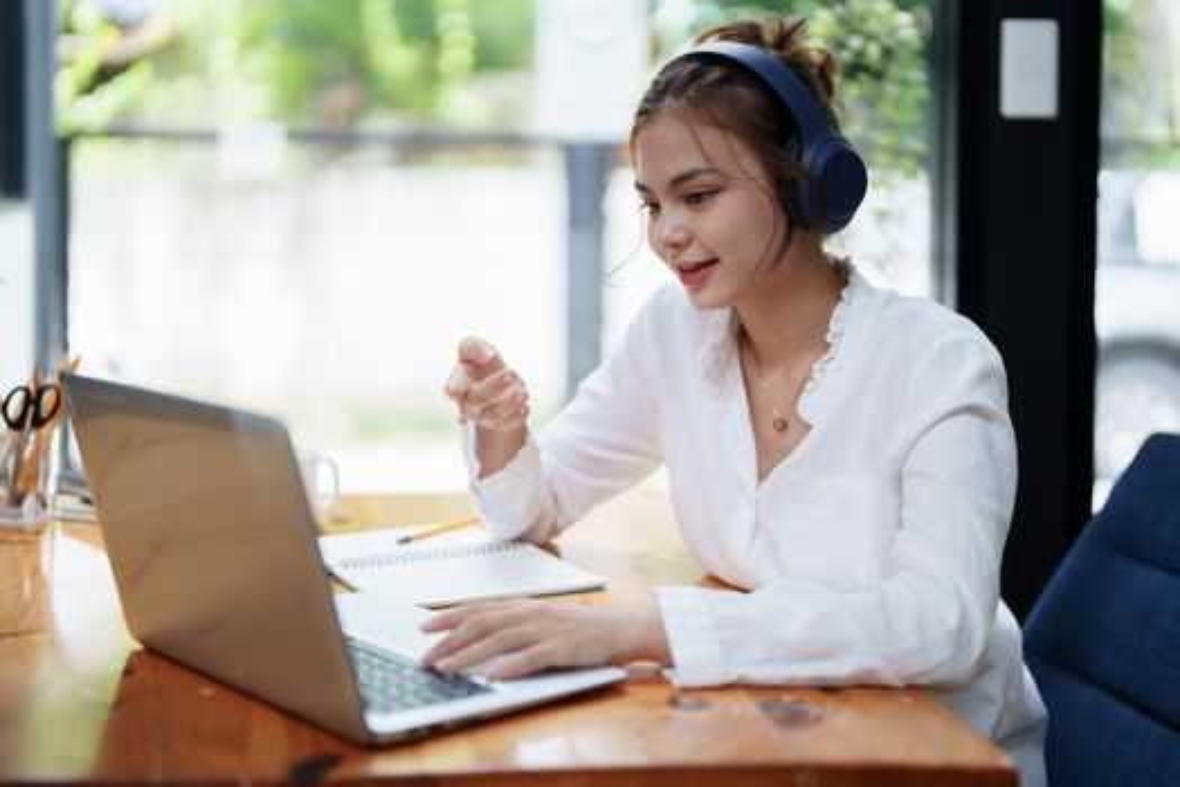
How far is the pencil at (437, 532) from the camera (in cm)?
171.9
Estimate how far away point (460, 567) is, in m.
1.53
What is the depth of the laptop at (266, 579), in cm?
107.9
